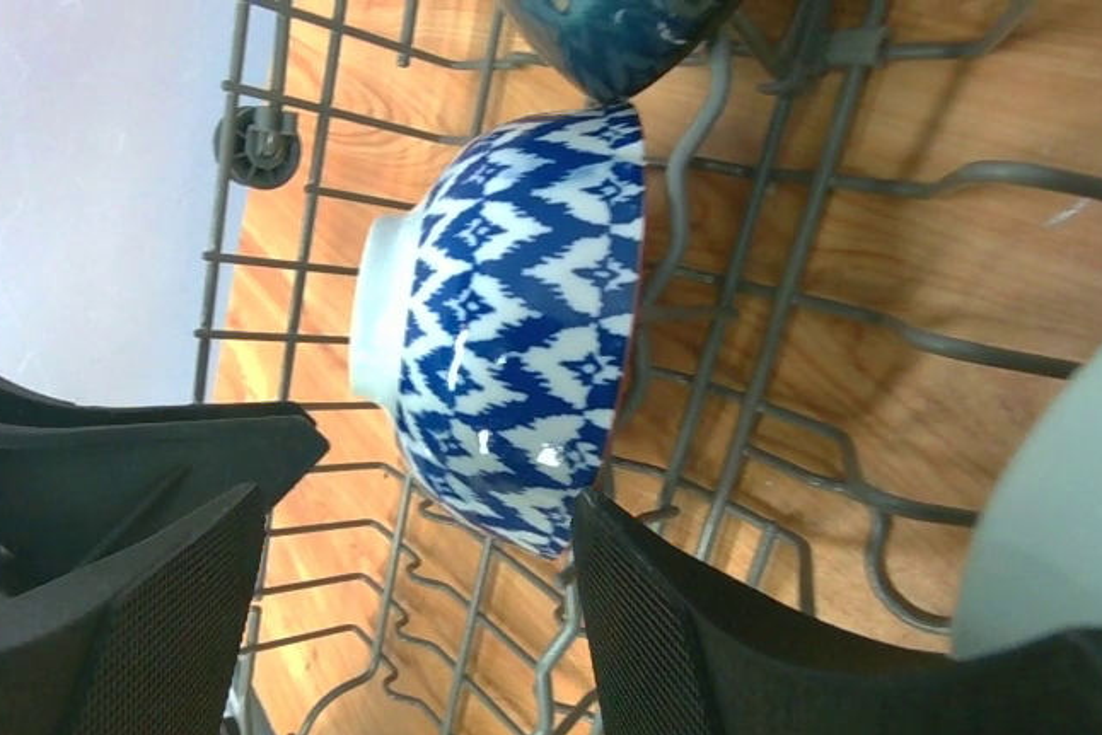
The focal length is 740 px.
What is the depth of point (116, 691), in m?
0.083
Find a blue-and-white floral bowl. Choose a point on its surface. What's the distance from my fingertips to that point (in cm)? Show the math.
Where the fingertips would meet: pixel (415, 501), depth ≈ 14.9 cm
Blue-and-white floral bowl: pixel (495, 302), depth ≈ 13.8 cm
Forward = object depth - fingertip depth = 13.8 - 14.9 = -1.1 cm
Right of the fingertips ≈ 1.5 cm
Down from the fingertips ≈ -3.9 cm
Total distance = sqrt(forward^2 + right^2 + down^2) = sqrt((-1.1)^2 + 1.5^2 + (-3.9)^2) = 4.3 cm
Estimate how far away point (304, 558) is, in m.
0.422
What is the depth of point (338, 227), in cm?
38.4
